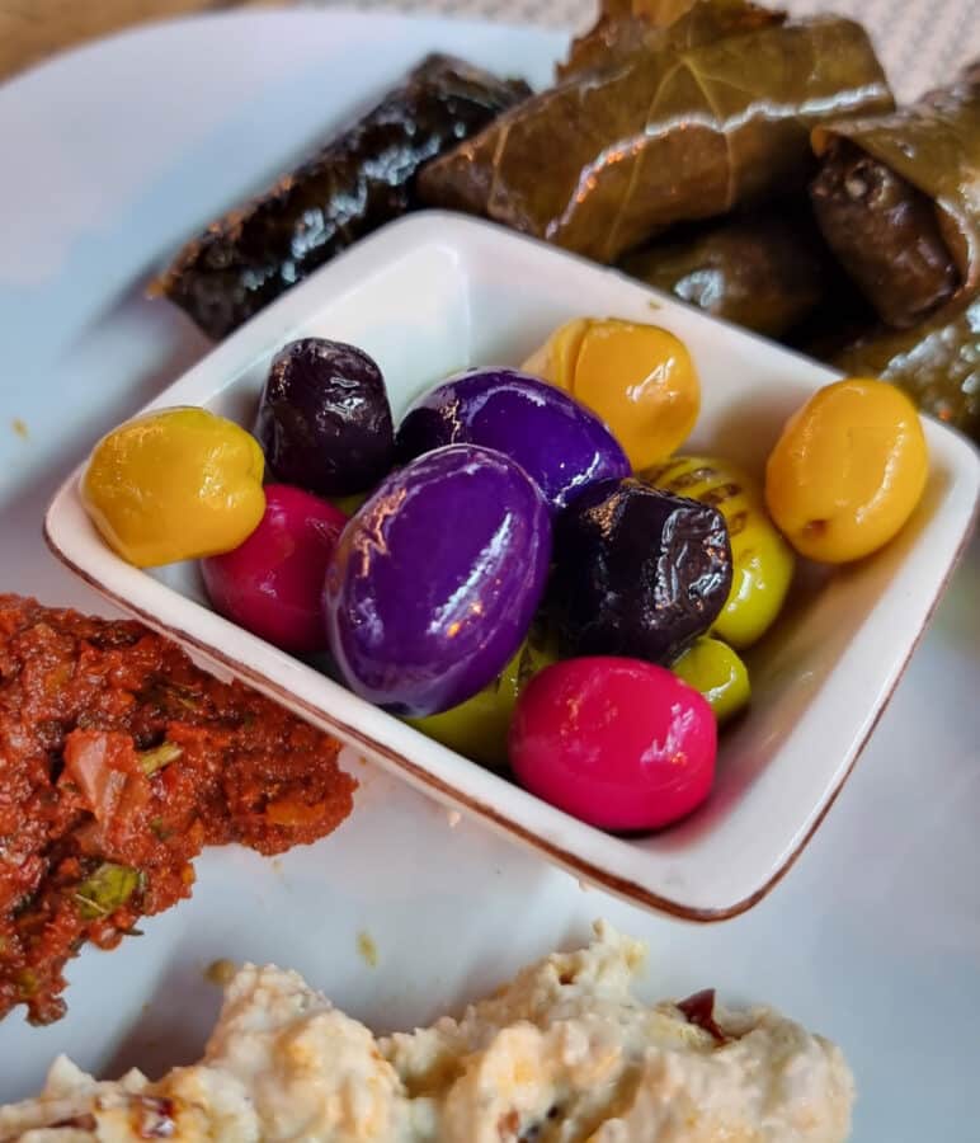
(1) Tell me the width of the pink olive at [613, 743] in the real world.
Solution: about 0.017 metres
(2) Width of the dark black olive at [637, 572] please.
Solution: about 0.019 metres
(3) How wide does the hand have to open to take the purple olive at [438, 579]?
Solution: about 0.021 metres
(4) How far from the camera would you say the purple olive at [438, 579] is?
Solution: about 0.183 metres
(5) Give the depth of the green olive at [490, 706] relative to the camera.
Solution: about 0.199 metres
